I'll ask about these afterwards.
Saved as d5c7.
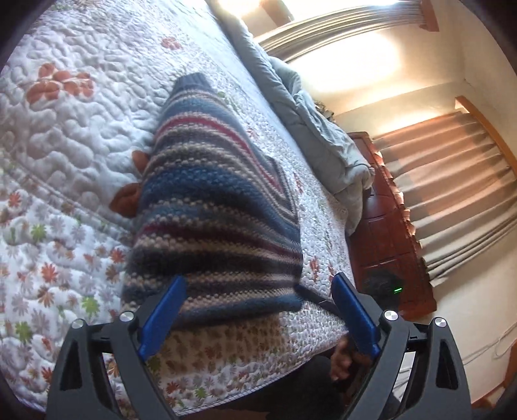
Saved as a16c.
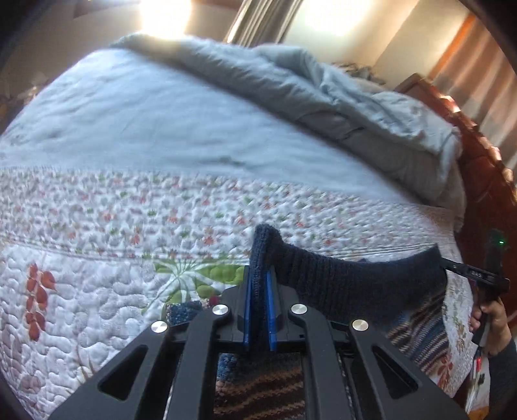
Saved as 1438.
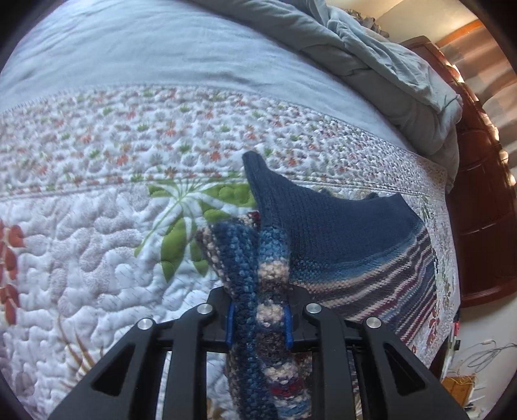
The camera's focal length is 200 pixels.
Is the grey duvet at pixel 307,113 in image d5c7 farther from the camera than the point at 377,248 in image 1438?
Yes.

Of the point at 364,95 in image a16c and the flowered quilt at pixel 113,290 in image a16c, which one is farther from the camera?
The point at 364,95 in image a16c.

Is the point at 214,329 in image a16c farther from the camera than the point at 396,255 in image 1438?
No.

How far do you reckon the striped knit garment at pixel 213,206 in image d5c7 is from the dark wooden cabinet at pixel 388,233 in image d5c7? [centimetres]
146.9 centimetres.

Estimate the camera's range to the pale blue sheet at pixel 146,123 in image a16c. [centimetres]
34.9 centimetres.

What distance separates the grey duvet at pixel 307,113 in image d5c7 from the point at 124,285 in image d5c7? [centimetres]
107.3 centimetres.

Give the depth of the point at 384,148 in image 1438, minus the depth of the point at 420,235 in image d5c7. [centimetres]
-66.8 centimetres.

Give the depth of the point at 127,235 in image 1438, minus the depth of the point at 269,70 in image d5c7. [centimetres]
-69.5 centimetres.

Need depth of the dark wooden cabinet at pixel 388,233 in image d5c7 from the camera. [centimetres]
122.0 centimetres.

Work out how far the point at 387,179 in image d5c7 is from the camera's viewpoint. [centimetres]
140.0 centimetres.

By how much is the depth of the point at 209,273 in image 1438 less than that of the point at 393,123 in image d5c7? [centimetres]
144.5 centimetres.

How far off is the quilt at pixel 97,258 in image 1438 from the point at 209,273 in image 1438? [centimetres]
9.9 centimetres.

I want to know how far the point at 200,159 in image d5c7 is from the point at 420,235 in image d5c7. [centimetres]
153.4 centimetres.

